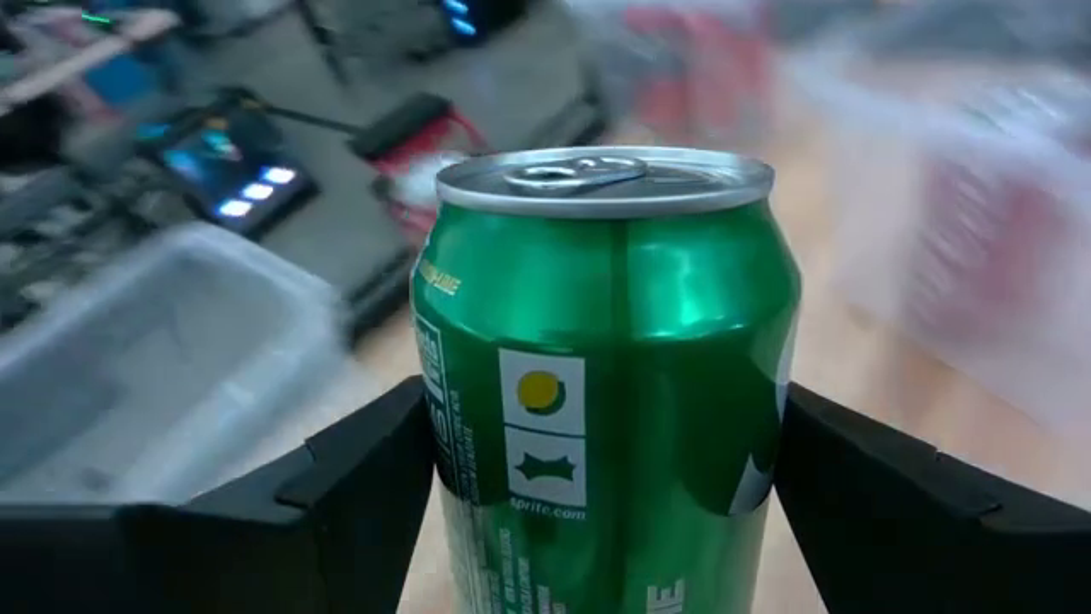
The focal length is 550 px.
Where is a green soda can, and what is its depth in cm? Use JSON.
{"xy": [606, 360], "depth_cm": 6.9}
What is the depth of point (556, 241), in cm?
7.1
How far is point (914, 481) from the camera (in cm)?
6.7
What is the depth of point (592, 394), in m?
0.071
